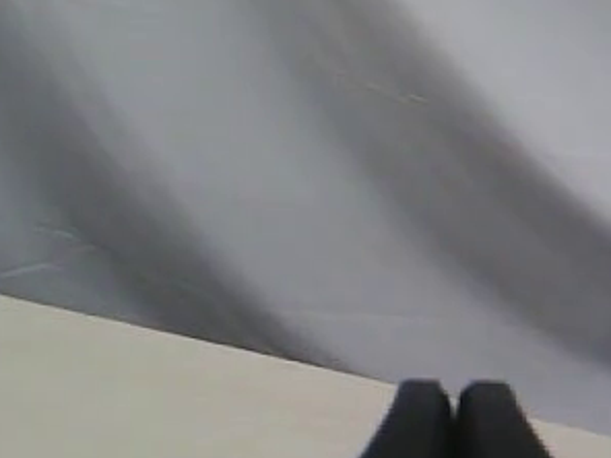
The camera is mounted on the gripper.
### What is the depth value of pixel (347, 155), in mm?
Roughly 959 millimetres.

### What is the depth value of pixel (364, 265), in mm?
Roughly 1008 millimetres.

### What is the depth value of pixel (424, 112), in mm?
Roughly 908 millimetres.

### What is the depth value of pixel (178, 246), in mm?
Roughly 1012 millimetres.

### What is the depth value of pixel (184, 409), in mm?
Roughly 622 millimetres.

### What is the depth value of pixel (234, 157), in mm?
Roughly 969 millimetres.

